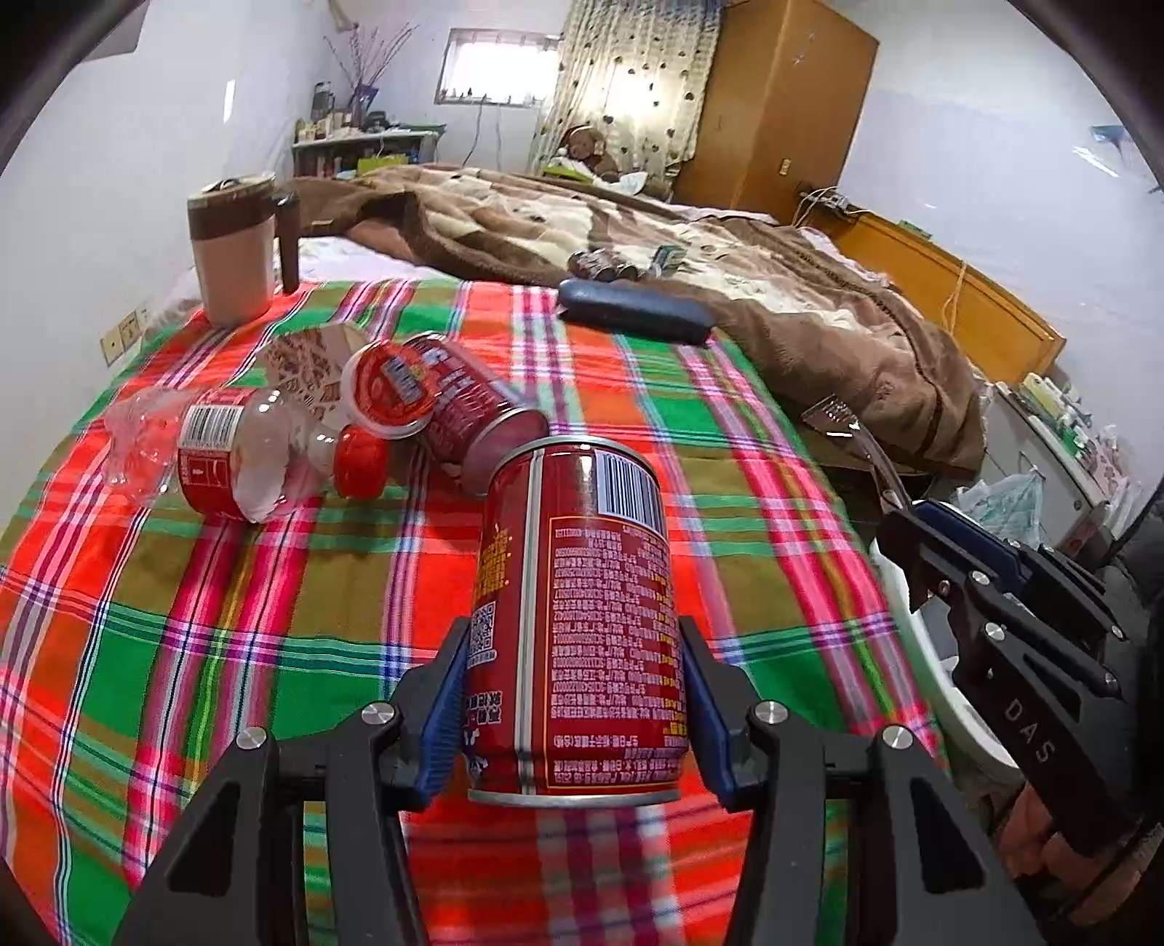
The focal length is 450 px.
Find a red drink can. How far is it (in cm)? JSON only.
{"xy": [575, 711], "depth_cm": 7.4}
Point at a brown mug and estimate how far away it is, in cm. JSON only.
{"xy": [236, 290], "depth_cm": 27.2}
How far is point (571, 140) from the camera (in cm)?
185.4
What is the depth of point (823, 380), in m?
0.662
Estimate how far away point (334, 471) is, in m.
0.162
